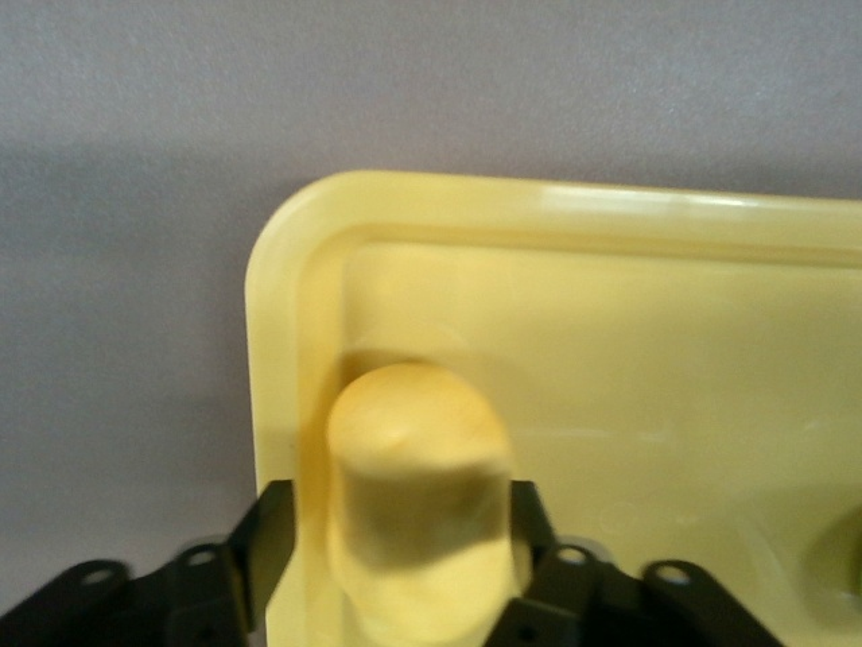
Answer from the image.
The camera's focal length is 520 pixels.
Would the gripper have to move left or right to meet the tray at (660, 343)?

Right.

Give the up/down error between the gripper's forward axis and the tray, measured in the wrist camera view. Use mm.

55 mm up.

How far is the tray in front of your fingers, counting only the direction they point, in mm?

24 mm.

